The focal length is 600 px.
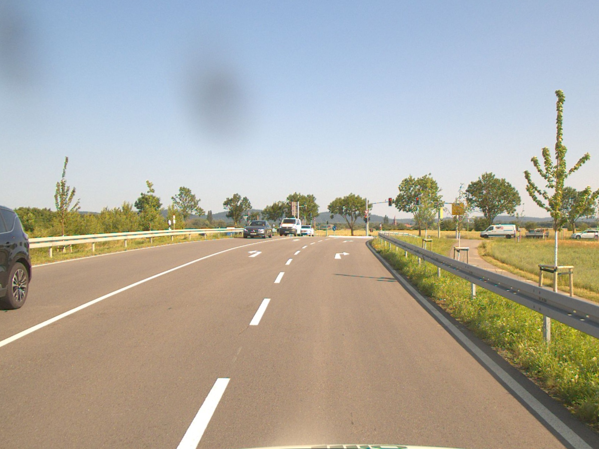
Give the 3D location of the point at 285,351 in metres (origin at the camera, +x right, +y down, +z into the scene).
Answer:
(-0.16, 1.43, 7.17)

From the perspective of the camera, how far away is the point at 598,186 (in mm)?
13908

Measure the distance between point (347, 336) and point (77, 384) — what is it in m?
3.60

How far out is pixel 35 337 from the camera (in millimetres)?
7781

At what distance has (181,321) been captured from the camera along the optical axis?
908 centimetres

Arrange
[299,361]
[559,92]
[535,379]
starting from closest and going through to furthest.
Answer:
[535,379] < [299,361] < [559,92]

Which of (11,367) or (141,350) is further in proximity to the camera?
(141,350)

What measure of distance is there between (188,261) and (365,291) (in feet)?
32.2

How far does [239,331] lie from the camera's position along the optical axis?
331 inches

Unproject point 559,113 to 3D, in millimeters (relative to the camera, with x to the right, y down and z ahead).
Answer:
(6377, -2598, 14520)

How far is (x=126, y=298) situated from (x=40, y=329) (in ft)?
10.8

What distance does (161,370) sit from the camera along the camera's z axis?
6203mm

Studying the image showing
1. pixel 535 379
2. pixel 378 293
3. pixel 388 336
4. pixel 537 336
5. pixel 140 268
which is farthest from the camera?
pixel 140 268

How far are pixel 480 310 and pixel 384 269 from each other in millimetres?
9622

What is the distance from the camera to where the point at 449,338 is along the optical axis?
8014 mm

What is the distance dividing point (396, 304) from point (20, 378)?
706 centimetres

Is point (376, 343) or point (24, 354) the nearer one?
point (24, 354)

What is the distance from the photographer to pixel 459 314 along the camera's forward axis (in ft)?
32.6

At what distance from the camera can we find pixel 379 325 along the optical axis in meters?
8.98

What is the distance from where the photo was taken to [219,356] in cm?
681

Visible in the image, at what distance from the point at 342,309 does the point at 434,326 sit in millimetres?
2020

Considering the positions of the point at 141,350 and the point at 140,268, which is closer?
the point at 141,350

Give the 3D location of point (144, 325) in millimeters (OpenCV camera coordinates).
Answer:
(-2211, 1375, 8777)
